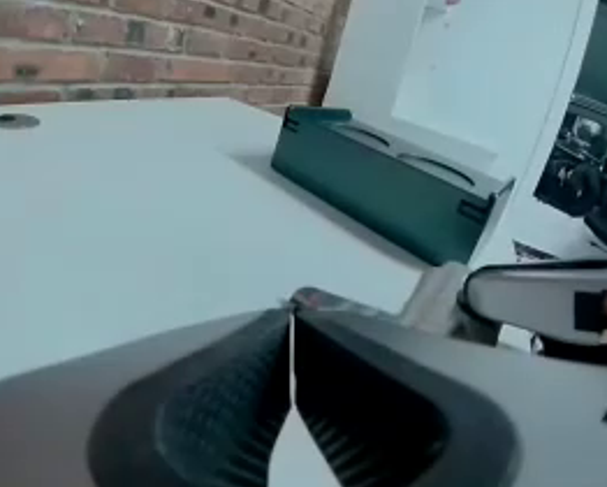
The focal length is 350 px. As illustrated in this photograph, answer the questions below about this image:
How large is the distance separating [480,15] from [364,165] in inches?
86.43

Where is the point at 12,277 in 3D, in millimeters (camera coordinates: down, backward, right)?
(29, -170, -164)

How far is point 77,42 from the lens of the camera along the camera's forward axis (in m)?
0.395

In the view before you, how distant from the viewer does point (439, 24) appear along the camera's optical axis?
1.482 meters

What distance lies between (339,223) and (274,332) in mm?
242

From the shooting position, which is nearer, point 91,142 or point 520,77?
point 91,142

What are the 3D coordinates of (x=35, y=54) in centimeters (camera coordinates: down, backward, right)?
(-23.5, -35.3, -36.8)

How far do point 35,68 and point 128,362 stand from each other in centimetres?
50.4

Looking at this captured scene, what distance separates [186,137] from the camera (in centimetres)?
43.0

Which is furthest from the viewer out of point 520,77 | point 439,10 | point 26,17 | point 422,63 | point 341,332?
point 520,77

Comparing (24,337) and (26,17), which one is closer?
(24,337)

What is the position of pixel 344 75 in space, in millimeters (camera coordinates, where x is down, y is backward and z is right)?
(-554, -1074, 143)

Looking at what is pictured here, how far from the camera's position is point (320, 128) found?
0.358 meters

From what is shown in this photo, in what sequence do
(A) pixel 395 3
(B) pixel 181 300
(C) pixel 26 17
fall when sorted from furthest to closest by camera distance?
(A) pixel 395 3
(C) pixel 26 17
(B) pixel 181 300

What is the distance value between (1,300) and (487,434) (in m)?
0.213

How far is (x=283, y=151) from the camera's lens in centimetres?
39.6

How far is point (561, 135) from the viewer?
200.0 centimetres

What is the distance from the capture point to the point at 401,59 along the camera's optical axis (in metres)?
0.987

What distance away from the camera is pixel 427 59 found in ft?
5.257

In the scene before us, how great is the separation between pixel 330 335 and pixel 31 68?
520 mm

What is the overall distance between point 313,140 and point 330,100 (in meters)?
0.850

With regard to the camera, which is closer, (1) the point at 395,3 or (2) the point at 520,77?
(1) the point at 395,3

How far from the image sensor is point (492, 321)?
194mm
